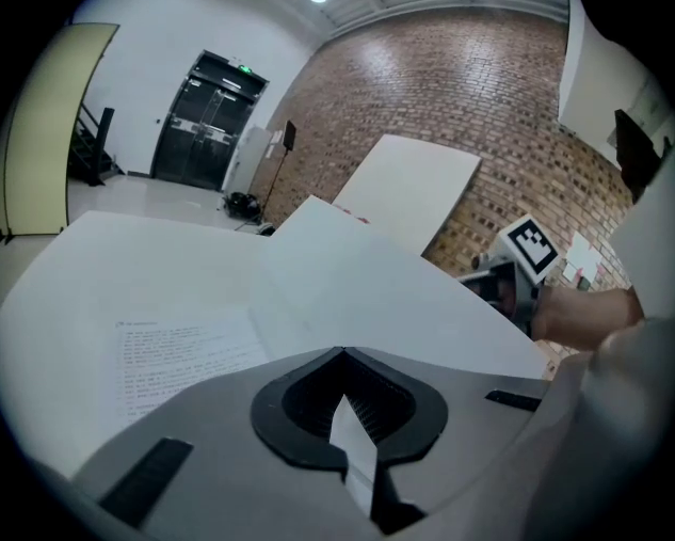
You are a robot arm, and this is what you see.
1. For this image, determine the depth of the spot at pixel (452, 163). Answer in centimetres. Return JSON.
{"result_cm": 84.8}
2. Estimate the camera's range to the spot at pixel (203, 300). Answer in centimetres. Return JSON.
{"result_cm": 19.0}
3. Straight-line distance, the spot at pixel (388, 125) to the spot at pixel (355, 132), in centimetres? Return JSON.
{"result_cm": 41.1}
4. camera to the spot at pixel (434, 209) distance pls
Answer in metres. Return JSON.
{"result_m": 0.886}
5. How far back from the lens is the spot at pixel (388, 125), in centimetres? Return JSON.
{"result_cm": 122.4}
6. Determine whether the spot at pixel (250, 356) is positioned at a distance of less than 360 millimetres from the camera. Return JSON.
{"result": true}
